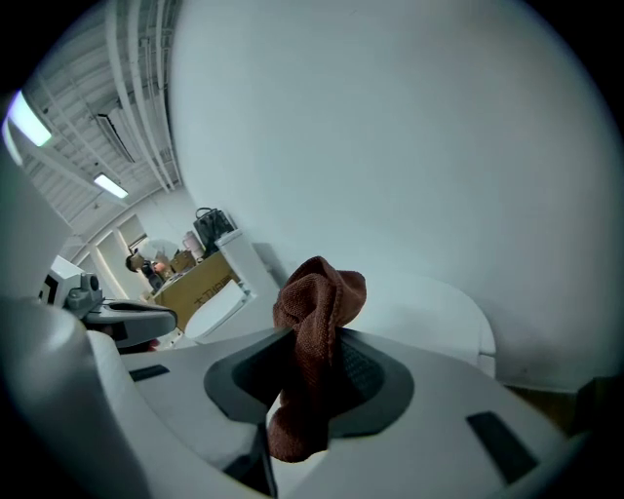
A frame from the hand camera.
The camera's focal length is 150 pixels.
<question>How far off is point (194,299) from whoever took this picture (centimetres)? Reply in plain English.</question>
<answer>About 86.0 centimetres.</answer>
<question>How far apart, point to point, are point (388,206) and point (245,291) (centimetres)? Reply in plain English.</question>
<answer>Just about 79.1 centimetres.</answer>
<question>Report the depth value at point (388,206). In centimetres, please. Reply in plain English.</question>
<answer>Roughly 24.5 centimetres from the viewpoint.</answer>
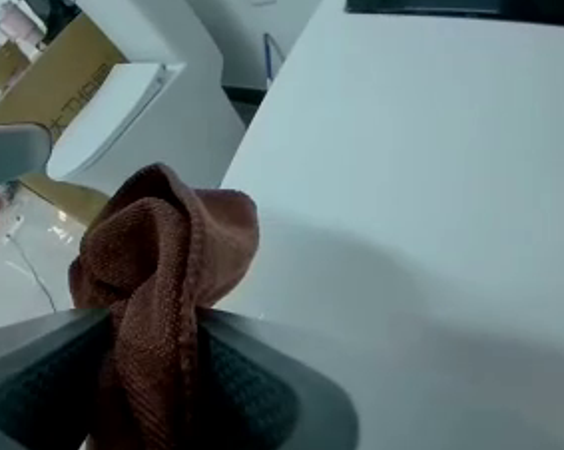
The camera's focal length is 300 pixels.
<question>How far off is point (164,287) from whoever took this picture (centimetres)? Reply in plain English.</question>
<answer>About 9.0 centimetres.</answer>
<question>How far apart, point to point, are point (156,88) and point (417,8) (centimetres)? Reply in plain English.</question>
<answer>Just about 59.1 centimetres.</answer>
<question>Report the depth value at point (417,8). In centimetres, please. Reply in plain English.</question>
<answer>Roughly 24.5 centimetres from the viewpoint.</answer>
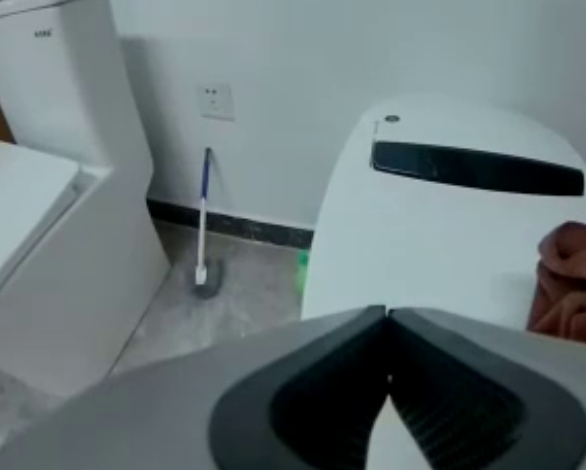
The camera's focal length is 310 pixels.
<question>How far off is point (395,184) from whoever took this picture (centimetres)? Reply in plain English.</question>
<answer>About 34.9 centimetres.</answer>
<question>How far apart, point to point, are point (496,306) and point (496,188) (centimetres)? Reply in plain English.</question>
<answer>Just about 15.4 centimetres.</answer>
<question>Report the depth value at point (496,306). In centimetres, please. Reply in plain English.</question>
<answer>Roughly 25.8 centimetres from the viewpoint.</answer>
